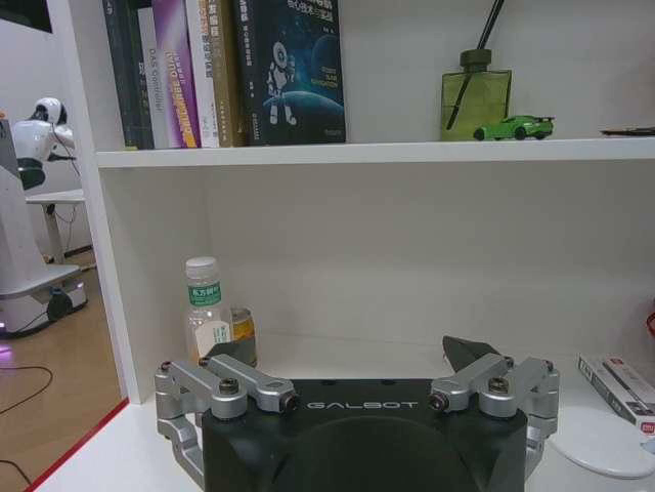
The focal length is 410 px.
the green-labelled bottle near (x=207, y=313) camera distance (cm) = 52.4
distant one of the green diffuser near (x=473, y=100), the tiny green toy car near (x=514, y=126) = green diffuser
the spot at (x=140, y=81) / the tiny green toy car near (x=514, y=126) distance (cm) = 45.0
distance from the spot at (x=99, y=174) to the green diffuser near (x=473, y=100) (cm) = 49.1
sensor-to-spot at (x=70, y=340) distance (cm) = 238.5
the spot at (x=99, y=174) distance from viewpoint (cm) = 47.5
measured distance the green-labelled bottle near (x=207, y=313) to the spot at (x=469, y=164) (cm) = 43.4
